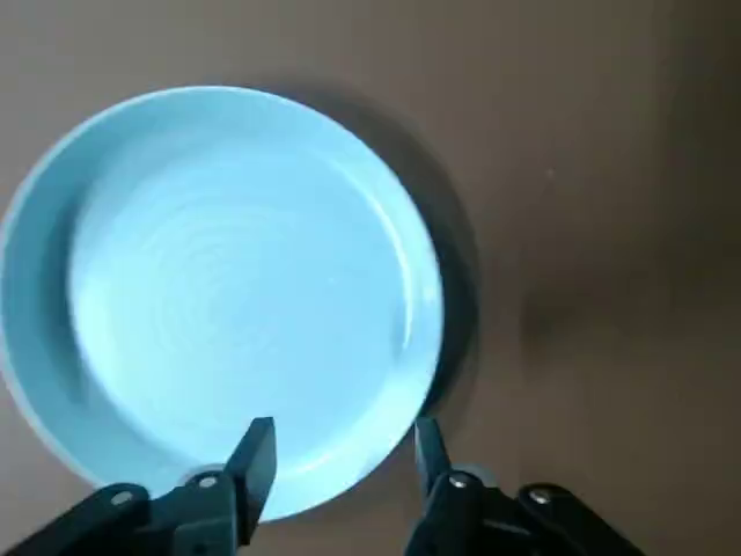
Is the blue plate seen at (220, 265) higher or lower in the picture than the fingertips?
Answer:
higher
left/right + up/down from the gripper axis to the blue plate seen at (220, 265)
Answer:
5.9 centimeters left, 5.5 centimeters up
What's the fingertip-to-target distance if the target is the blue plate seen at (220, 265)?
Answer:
9.6 centimeters
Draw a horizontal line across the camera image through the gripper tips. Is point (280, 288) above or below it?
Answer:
above
